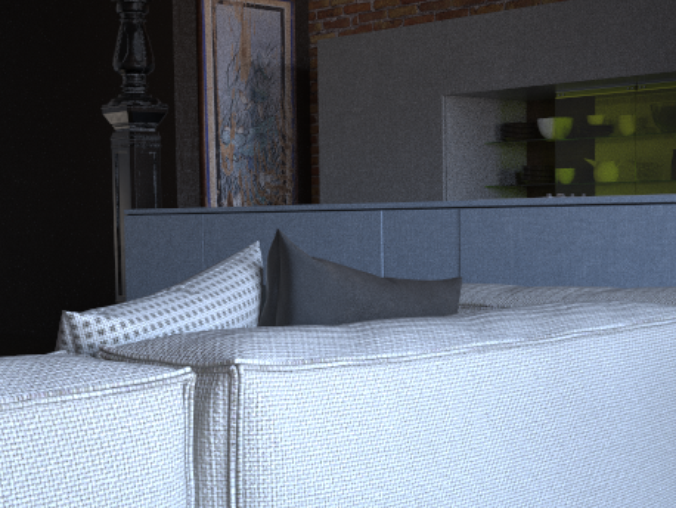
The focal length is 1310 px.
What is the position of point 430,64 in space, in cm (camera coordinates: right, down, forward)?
(48, -99, 694)

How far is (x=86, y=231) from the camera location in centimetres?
857

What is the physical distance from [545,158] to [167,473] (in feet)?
20.1

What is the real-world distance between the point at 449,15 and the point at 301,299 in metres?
6.07

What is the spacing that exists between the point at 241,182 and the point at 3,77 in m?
2.21

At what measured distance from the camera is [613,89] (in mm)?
6539

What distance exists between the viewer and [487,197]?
7.15 m

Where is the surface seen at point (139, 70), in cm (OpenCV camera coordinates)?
(-80, -74, 530)

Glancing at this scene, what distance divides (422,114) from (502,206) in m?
3.31

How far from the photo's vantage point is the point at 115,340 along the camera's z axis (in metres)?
1.65

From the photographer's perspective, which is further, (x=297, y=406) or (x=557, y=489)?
(x=557, y=489)

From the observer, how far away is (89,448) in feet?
4.20

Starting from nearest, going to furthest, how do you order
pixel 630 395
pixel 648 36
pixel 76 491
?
pixel 76 491 → pixel 630 395 → pixel 648 36

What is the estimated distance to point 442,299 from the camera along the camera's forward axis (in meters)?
2.15

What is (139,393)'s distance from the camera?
134 cm

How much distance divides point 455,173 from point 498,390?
528 cm

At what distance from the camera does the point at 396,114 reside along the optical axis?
7.12 metres

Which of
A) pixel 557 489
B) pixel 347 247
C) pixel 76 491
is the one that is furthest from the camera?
pixel 347 247

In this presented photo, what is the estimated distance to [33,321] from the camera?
9078 mm

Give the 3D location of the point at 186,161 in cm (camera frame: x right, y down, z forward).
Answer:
(-91, -55, 791)

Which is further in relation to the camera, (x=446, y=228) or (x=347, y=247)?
(x=347, y=247)

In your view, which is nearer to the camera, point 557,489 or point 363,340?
point 363,340

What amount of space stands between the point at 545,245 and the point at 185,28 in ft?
15.5
